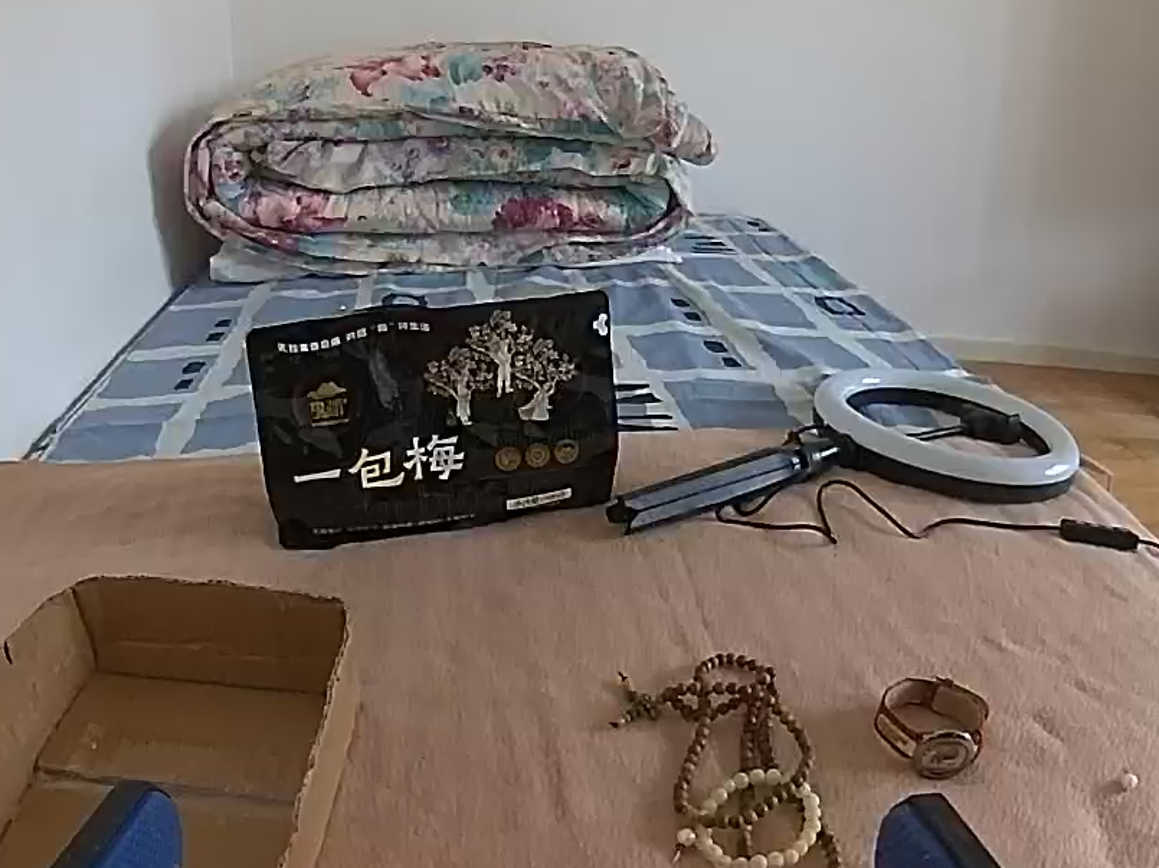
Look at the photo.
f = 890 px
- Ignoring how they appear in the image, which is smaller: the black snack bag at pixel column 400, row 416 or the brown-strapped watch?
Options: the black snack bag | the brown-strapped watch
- the brown-strapped watch
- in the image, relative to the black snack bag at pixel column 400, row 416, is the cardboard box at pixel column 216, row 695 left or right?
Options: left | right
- left
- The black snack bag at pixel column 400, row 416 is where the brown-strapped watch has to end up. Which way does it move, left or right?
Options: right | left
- left
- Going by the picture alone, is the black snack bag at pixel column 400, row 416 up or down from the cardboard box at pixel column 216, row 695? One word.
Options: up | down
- up
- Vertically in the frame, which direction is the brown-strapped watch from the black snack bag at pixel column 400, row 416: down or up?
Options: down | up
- down
